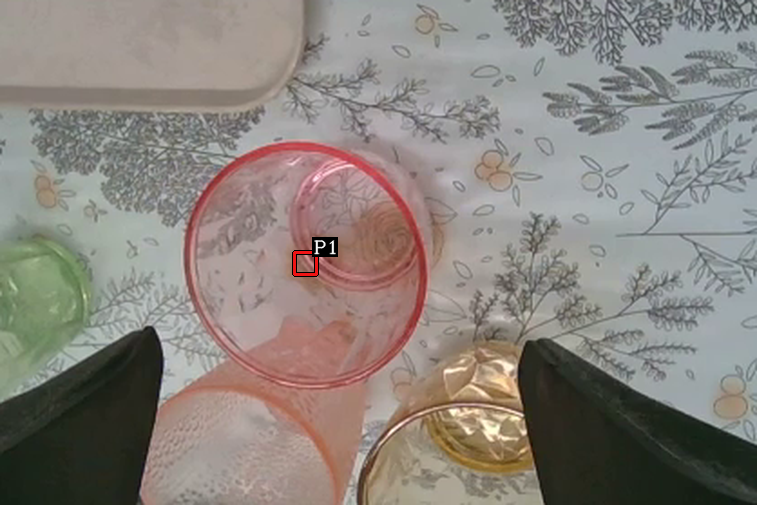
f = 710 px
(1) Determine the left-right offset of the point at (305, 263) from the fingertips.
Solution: left: 19 mm
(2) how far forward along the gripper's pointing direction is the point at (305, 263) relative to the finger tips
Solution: 129 mm
